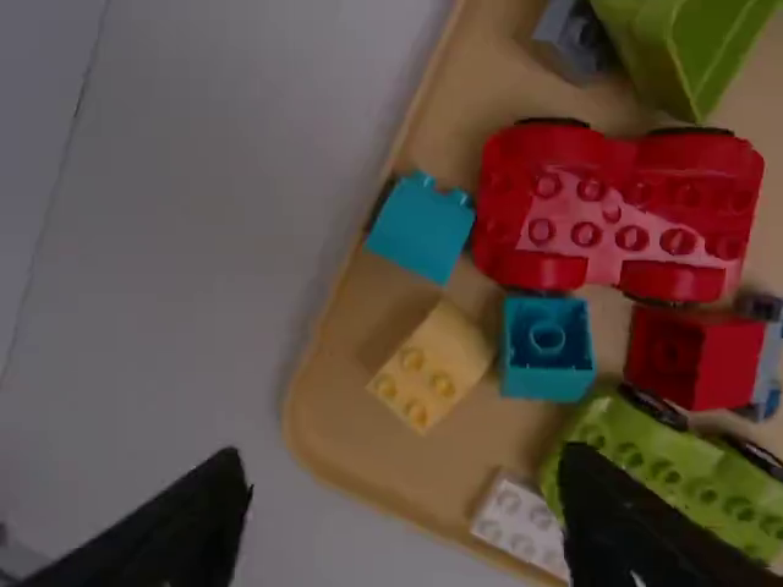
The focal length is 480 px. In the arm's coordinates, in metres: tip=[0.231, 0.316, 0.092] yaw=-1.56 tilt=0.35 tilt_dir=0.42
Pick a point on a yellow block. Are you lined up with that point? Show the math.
Yellow block: pixel (431, 368)
Going straight down, the gripper lands at: (439, 349)
Error right in the picture ~ -0.003 m
Error up in the picture ~ -0.008 m
Picture right, in the arm's axes = (cos(yaw), sin(yaw)) = (cos(-1.56), sin(-1.56)) = (0.011, -1.000)
Picture up, in the arm's axes = (-sin(yaw), cos(yaw)) = (1.000, 0.011)
Move = error right * picture right + error up * picture up = -0.003 * (0.011, -1.000) + (-0.008) * (1.000, 0.011) = (-0.008, 0.003) m
New position = tip + move = (0.231, 0.316) + (-0.008, 0.003) = (0.223, 0.319) m
Distance to move = sqrt((-0.008)**2 + 0.003**2) = 0.009 m
Lined up (within 0.02 m)? 0.009 < 0.02, so yes
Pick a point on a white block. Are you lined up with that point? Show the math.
White block: pixel (520, 527)
Going straight down, the gripper lands at: (439, 349)
Error right in the picture ~ 0.035 m
Error up in the picture ~ -0.085 m
Picture right, in the arm's axes = (cos(yaw), sin(yaw)) = (cos(-1.56), sin(-1.56)) = (0.011, -1.000)
Picture up, in the arm's axes = (-sin(yaw), cos(yaw)) = (1.000, 0.011)
Move = error right * picture right + error up * picture up = 0.035 * (0.011, -1.000) + (-0.085) * (1.000, 0.011) = (-0.085, -0.036) m
New position = tip + move = (0.231, 0.316) + (-0.085, -0.036) = (0.146, 0.280) m
Distance to move = sqrt((-0.085)**2 + (-0.036)**2) = 0.092 m
Lined up (within 0.02 m)? 0.092 >= 0.02, so no
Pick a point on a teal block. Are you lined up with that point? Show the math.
Teal block: pixel (547, 349)
Going straight down, the gripper lands at: (439, 349)
Error right in the picture ~ 0.041 m
Error up in the picture ~ 0.003 m
Picture right, in the arm's axes = (cos(yaw), sin(yaw)) = (cos(-1.56), sin(-1.56)) = (0.011, -1.000)
Picture up, in the arm's axes = (-sin(yaw), cos(yaw)) = (1.000, 0.011)
Move = error right * picture right + error up * picture up = 0.041 * (0.011, -1.000) + 0.003 * (1.000, 0.011) = (0.003, -0.041) m
New position = tip + move = (0.231, 0.316) + (0.003, -0.041) = (0.234, 0.275) m
Distance to move = sqrt(0.003**2 + (-0.041)**2) = 0.041 m
Lined up (within 0.02 m)? 0.041 >= 0.02, so no
